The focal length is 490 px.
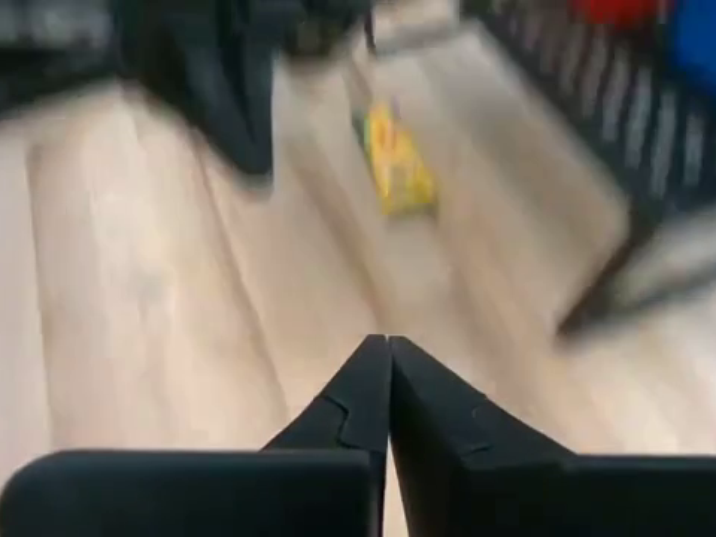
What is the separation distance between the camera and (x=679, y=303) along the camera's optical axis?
31.2 centimetres

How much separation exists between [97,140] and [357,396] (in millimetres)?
416

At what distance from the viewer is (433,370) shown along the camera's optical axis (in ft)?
0.279

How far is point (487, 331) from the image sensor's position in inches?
12.14

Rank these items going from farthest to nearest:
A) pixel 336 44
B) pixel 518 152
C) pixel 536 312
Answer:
pixel 518 152 → pixel 536 312 → pixel 336 44

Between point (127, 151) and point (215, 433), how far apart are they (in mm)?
249

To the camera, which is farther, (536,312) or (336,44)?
(536,312)

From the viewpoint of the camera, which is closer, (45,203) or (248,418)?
(248,418)

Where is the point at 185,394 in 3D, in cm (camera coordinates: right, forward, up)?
(-10.7, 29.6, -7.8)

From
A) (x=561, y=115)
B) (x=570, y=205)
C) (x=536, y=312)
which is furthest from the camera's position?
(x=570, y=205)

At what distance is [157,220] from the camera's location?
0.361 m

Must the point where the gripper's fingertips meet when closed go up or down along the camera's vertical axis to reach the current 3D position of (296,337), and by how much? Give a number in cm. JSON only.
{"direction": "down", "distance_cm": 2.5}

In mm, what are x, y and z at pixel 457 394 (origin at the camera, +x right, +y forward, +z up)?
(15, 75, -20)

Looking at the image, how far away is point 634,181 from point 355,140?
237mm

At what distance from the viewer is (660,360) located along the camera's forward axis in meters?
0.295

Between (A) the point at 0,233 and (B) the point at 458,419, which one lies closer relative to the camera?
(B) the point at 458,419

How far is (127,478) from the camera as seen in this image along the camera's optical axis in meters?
0.033

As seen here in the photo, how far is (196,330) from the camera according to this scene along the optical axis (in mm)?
317

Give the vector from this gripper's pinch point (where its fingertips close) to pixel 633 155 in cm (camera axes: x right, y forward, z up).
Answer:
(10.4, 9.0, 6.6)

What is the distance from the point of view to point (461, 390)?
0.253 feet

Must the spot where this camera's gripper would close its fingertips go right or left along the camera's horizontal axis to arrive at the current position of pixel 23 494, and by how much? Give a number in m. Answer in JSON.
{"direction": "left", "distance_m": 0.032}

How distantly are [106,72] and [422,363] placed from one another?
460 millimetres

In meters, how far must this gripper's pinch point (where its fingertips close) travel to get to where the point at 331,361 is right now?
0.199

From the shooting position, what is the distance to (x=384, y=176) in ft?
1.163

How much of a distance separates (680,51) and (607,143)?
0.060 metres

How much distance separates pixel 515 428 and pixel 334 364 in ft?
0.796

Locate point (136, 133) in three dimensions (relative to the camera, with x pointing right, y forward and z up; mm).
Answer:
(-188, 406, 115)
